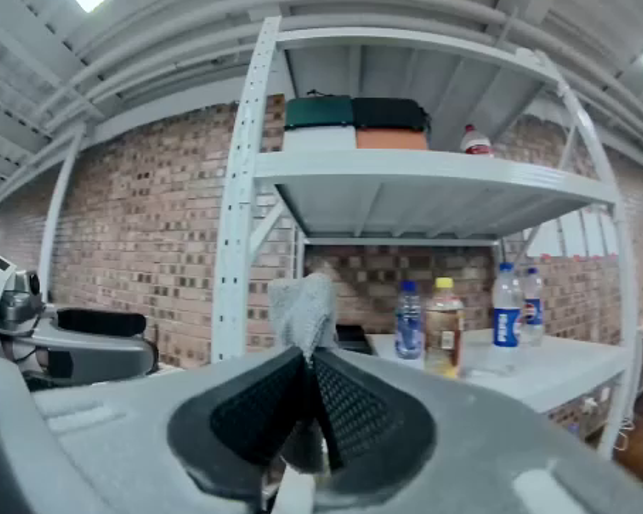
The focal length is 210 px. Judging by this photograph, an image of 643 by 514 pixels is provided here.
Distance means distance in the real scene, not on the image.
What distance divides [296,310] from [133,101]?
282.5cm

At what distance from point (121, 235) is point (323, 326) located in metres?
1.596

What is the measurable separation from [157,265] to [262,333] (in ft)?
2.316

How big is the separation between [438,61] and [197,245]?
124.4 centimetres

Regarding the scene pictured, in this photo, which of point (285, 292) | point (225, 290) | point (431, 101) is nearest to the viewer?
point (285, 292)

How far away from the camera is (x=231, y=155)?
34.2 cm

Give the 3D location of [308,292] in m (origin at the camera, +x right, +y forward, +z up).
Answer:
(-0.007, 0.120, -0.020)

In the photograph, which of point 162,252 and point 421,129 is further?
point 162,252

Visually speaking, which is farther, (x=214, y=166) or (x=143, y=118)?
(x=143, y=118)

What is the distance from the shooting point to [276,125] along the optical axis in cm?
106.4

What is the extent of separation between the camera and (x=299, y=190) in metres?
0.415

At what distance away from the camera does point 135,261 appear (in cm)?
101.6

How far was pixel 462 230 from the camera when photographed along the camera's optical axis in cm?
75.4

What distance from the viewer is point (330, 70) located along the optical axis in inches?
20.21

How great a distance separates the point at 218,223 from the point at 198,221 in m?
0.125

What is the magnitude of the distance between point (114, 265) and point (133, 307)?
1.111ft

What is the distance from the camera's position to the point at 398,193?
0.450m

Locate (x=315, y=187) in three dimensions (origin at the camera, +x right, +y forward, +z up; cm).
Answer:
(-1.2, 40.4, 13.6)

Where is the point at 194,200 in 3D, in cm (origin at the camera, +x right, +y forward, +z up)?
(-69.6, 103.6, 30.5)

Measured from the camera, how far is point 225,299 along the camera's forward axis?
1.018 ft

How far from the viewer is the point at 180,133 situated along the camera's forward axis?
1114mm

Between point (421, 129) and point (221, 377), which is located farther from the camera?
point (421, 129)

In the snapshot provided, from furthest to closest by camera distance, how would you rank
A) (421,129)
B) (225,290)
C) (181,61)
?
(181,61) → (421,129) → (225,290)
